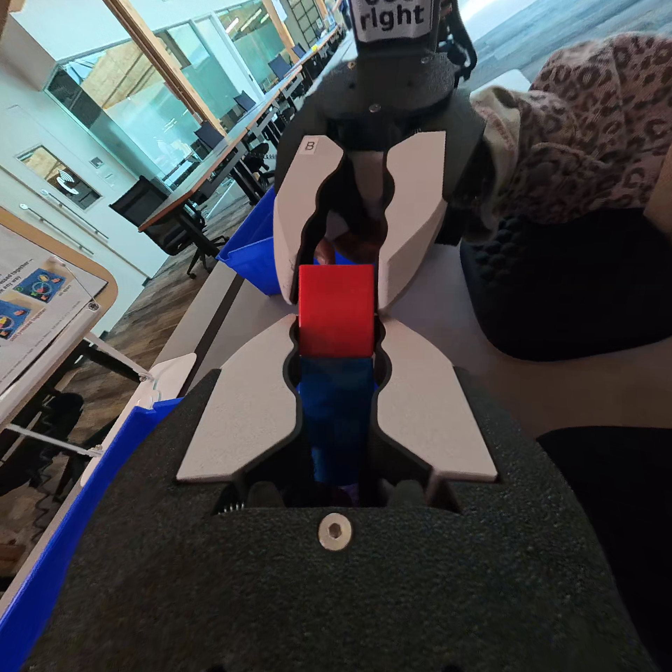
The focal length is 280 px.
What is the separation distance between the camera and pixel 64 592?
0.047 metres

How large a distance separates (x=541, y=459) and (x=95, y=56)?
261.83 inches

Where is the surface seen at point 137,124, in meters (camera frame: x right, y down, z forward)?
(-3.131, -3.330, 4.444)

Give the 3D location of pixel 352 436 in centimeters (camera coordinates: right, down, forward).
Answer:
(0.7, 4.2, 11.8)

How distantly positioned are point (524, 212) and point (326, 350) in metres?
0.250

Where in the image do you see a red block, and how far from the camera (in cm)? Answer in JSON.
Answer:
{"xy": [336, 309], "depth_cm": 11.5}

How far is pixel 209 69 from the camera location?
16.175 ft

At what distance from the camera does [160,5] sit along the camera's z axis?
446.9cm

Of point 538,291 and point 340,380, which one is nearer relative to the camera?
point 340,380

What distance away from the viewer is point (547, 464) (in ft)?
0.210

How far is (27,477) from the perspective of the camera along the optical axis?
135.5 cm

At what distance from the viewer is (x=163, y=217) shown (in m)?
2.312

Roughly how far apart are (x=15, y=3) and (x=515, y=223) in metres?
6.203

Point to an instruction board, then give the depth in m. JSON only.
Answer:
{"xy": [36, 309], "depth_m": 0.378}

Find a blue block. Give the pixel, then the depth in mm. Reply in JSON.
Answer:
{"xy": [336, 400], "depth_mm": 117}

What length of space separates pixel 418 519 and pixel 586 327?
8.21 inches

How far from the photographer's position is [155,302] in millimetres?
3698

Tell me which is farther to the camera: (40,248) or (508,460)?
(40,248)

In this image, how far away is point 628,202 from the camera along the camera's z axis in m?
0.252

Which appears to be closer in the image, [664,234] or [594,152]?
[664,234]
